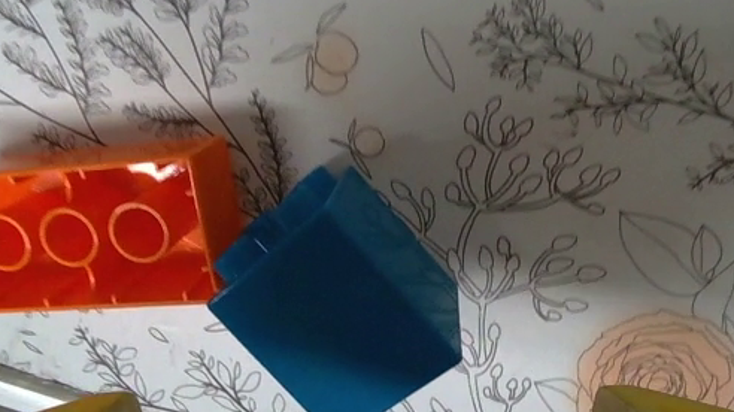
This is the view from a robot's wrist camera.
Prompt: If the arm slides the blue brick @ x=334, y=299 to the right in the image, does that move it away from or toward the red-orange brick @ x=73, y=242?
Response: away from

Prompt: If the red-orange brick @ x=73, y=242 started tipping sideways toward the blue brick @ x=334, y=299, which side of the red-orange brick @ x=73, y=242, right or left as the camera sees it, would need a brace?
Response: right

